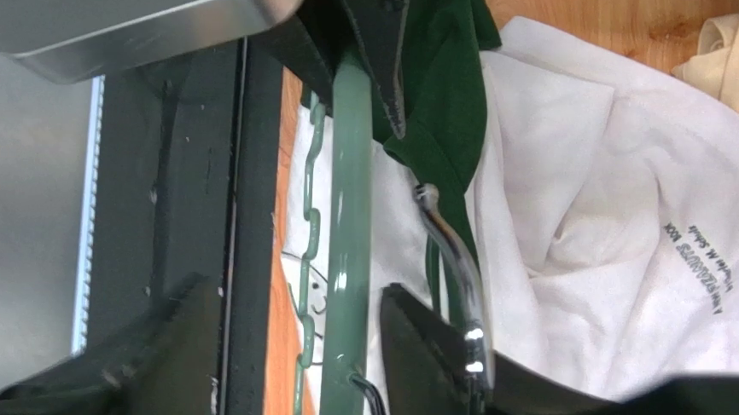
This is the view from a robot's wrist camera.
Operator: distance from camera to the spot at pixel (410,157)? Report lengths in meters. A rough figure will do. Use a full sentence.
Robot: The spot at pixel (410,157) appears at a camera distance of 0.36 meters.
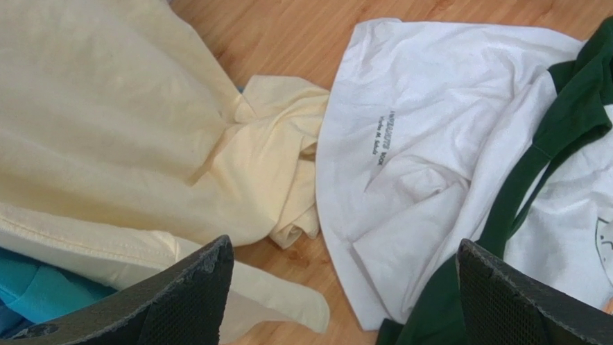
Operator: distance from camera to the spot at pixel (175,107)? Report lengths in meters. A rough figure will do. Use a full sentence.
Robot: The spot at pixel (175,107) appears at a camera distance of 0.41 meters.
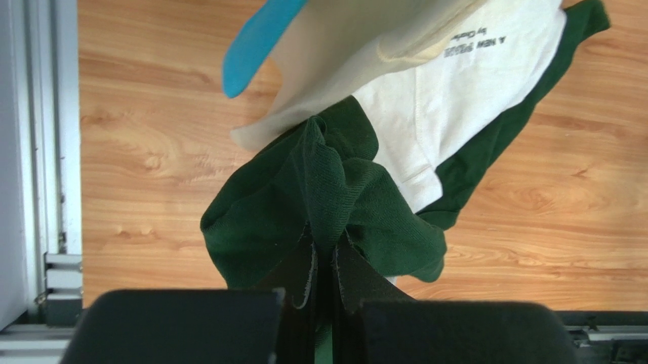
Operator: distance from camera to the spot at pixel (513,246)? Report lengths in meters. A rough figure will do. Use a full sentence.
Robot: The spot at pixel (513,246) appears at a camera distance of 0.44 meters.
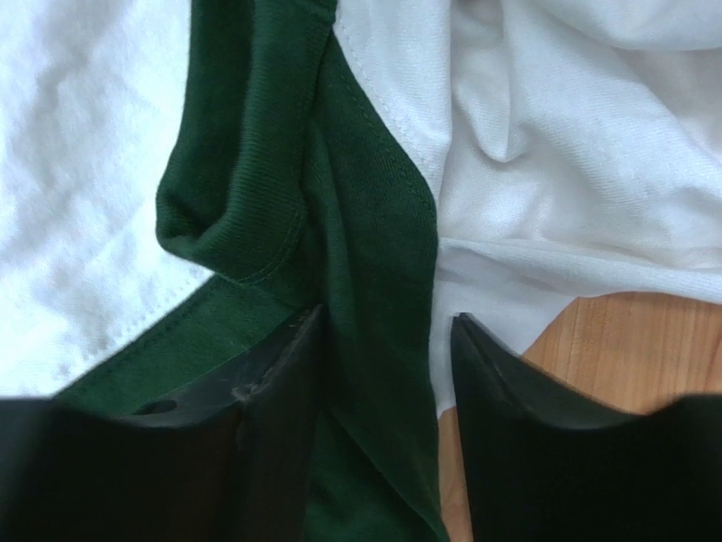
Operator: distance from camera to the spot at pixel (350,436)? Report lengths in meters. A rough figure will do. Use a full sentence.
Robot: The spot at pixel (350,436) appears at a camera distance of 0.16 meters.
